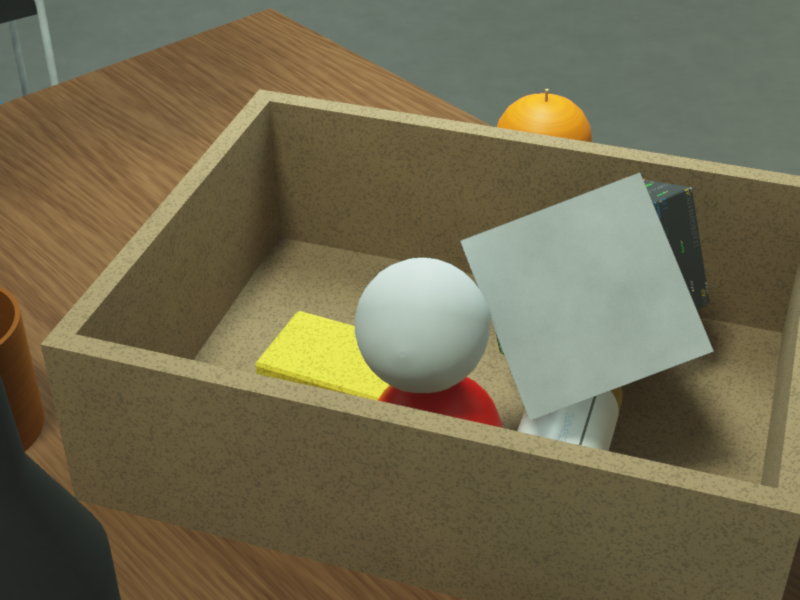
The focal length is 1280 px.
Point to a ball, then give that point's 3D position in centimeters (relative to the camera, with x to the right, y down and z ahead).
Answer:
(422, 325), at (1.2, 1.3, 66.7)

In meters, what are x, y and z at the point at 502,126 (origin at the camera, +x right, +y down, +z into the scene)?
(0.081, -0.136, 1.005)

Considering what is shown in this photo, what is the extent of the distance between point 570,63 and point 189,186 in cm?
182.0

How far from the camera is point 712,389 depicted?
83.4cm

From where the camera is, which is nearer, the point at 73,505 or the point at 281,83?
the point at 73,505

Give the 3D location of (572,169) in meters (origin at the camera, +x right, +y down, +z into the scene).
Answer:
(0.115, -0.087, 0.856)

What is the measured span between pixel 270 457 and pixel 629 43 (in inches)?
81.66

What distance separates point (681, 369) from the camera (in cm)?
85.0

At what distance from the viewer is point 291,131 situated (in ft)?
2.986

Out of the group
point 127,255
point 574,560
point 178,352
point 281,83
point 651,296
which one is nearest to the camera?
point 574,560

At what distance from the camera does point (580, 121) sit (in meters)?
0.997

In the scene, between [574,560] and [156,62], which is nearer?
[574,560]

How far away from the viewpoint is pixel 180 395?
0.677 meters

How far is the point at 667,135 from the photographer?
2304 millimetres

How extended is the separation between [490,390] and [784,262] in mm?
213

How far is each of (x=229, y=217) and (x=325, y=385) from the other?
0.489 feet

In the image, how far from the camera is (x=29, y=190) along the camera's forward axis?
1.030 metres

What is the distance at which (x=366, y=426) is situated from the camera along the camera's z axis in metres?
0.646
